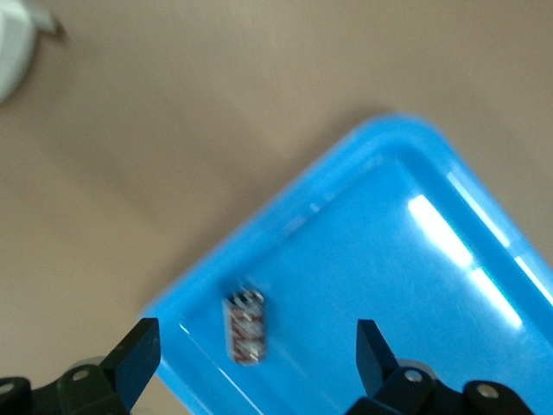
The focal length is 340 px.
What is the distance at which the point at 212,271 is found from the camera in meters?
0.225

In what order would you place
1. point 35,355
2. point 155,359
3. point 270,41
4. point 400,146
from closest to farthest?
point 155,359 → point 400,146 → point 270,41 → point 35,355

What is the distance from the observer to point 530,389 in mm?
244

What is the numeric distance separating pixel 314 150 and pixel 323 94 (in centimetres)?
3.8

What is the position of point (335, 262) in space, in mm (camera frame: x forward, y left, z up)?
(246, -41, -37)

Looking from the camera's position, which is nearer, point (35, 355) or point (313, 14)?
point (313, 14)

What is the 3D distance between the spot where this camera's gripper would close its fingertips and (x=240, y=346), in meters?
0.083

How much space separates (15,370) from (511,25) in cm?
48.5

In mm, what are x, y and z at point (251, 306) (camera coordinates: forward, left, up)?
(242, 20, -69)

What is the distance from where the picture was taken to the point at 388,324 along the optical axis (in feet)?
0.821

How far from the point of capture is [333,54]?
22.1cm

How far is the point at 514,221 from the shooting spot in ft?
0.741

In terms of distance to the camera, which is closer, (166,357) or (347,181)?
(347,181)

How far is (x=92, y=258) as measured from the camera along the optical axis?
280 mm

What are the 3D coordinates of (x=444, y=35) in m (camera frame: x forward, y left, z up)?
(0.209, -0.104, 0.111)

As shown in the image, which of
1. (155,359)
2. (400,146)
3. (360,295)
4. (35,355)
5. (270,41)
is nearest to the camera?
(155,359)

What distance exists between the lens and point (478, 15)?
8.06 inches

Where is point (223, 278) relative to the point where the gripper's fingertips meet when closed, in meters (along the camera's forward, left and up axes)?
(0.066, 0.028, 0.016)

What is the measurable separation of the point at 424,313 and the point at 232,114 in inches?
7.91

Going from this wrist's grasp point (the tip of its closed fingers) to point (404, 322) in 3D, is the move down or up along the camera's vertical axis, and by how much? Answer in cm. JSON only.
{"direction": "down", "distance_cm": 2.1}

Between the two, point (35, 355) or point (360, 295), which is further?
point (35, 355)

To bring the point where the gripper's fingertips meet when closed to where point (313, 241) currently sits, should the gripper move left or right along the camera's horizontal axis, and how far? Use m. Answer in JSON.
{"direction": "right", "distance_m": 0.035}

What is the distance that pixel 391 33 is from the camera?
0.702 ft

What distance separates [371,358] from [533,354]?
19.2 centimetres

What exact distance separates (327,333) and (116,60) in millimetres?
258

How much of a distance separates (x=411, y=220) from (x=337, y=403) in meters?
0.162

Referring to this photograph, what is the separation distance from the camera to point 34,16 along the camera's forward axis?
0.746 ft
